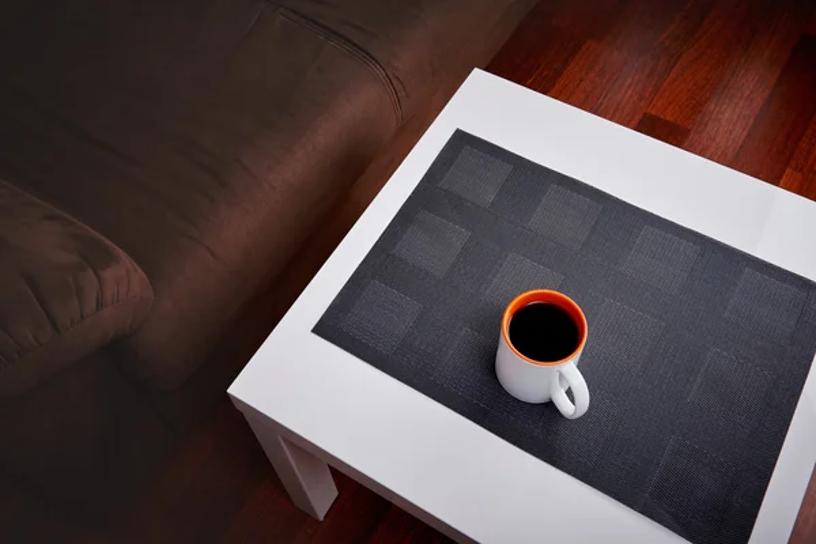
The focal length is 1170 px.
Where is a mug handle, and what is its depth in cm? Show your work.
Pixel: (575, 388)
Opposite edges: (566, 363), (574, 418)
Size in pixels = √((574 - 566)² + (418 - 363)²) = 56 px
Actual size ≈ 5.2 cm
Depth = focal length · actual size / size in pixels = 1170 · 5.2 / 56 = 108.6 cm
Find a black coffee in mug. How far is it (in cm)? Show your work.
Pixel: (544, 332)
Opposite edges: (510, 323), (580, 340)
Size in pixels = √((580 - 510)² + (340 - 323)²) = 72 px
Actual size ≈ 6.9 cm
Depth = focal length · actual size / size in pixels = 1170 · 6.9 / 72 = 112.1 cm
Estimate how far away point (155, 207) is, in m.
1.364
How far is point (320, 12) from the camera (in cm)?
152.6
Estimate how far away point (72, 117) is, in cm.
143.0
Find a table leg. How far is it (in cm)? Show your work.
Pixel: (297, 471)
Opposite edges: (250, 416), (328, 509)
Size in pixels = √((328 - 250)² + (509 - 416)²) = 121 px
Actual size ≈ 14.2 cm
Depth = focal length · actual size / size in pixels = 1170 · 14.2 / 121 = 137.3 cm
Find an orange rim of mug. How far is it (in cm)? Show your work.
Pixel: (547, 299)
Opposite edges: (503, 314), (585, 325)
Size in pixels = √((585 - 503)² + (325 - 314)²) = 83 px
Actual size ≈ 7.9 cm
Depth = focal length · actual size / size in pixels = 1170 · 7.9 / 83 = 111.4 cm
